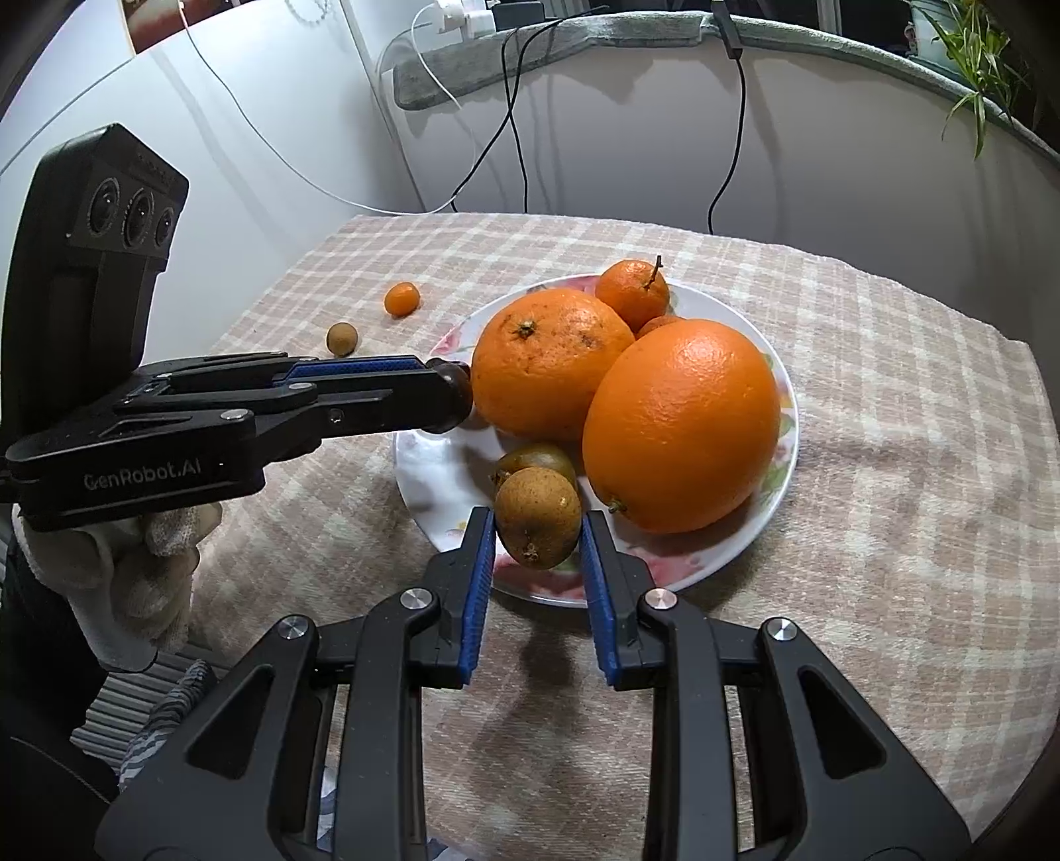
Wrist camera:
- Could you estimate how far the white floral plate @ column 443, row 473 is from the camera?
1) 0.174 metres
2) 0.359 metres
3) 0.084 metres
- 1) 0.174 metres
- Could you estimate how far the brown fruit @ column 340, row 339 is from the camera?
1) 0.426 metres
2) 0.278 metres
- 2) 0.278 metres
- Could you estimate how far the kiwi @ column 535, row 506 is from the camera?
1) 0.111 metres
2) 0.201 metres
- 1) 0.111 metres
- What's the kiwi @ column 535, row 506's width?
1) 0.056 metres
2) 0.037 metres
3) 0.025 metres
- 3) 0.025 metres
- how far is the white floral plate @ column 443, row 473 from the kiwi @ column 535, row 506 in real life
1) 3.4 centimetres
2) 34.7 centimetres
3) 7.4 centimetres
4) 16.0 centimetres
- 3) 7.4 centimetres
